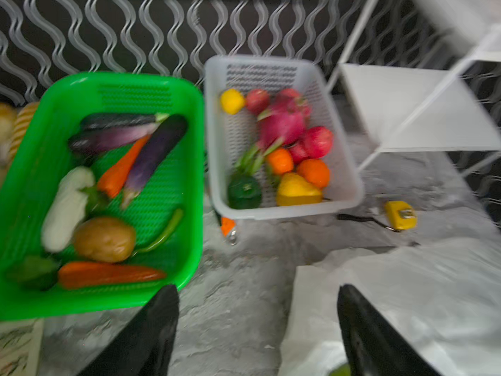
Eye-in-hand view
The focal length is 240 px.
What is the lateral distance, with direction, from the gripper tips to the potato? No need to be exact. Tell me briefly.
About 9 inches left.

Give me the depth of the potato. No need to be exact. Tell me briefly.
Somewhere near 14 inches.

